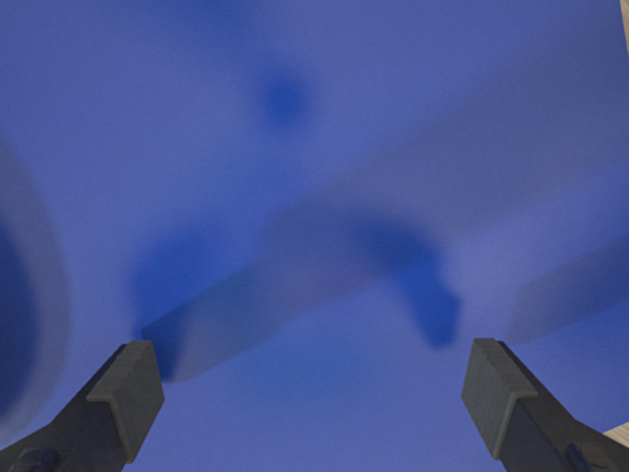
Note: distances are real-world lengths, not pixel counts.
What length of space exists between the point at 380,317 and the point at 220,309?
0.053m

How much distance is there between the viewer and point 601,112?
0.090m

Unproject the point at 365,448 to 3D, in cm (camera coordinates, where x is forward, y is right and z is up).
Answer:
(13.2, 2.1, -8.8)

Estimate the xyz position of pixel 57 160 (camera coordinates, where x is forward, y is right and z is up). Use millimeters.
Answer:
(83, -66, 19)

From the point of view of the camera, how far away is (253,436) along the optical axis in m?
0.124

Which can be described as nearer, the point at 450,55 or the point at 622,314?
the point at 450,55

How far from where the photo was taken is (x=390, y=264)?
4.01 inches

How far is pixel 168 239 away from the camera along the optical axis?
0.305 ft

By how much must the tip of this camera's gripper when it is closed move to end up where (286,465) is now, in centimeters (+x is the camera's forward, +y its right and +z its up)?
(2.7, -1.1, -5.0)

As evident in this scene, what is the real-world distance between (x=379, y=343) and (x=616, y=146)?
0.093 meters

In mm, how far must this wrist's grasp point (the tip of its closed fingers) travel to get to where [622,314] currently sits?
114

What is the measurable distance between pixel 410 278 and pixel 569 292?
0.191 ft

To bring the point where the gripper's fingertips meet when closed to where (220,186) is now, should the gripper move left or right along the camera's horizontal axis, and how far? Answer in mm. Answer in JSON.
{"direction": "left", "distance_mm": 25}

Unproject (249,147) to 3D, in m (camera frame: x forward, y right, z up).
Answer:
(0.086, -0.017, 0.023)

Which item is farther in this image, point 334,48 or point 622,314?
point 622,314

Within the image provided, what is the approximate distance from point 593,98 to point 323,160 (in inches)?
2.98

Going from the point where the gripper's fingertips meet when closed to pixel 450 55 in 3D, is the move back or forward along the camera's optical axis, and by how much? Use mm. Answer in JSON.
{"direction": "back", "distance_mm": 24}

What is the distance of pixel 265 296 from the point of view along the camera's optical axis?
102mm

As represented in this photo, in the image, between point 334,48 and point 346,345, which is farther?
point 346,345

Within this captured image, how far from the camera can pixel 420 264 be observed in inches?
4.04

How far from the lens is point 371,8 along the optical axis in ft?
0.250

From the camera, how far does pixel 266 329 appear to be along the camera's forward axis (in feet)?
0.351

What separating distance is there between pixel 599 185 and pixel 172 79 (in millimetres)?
125

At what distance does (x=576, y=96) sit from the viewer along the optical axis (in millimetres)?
88

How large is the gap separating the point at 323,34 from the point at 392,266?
0.220ft
